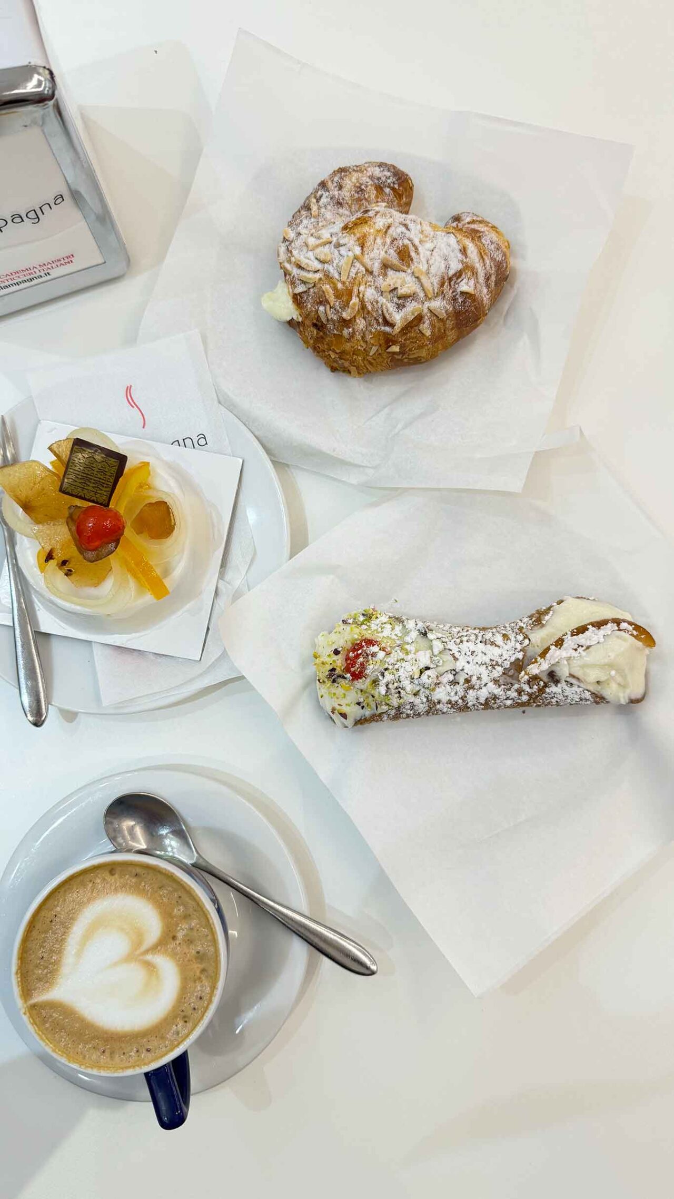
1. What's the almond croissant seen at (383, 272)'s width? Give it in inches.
4.2 in
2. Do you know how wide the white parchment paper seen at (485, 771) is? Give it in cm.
22.8 cm
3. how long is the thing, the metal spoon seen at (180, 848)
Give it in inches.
5.8 in
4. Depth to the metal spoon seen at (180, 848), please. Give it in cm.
46.4 cm
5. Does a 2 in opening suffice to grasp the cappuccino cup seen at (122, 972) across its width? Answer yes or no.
no
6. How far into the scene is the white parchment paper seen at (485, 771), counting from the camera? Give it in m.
0.475 m
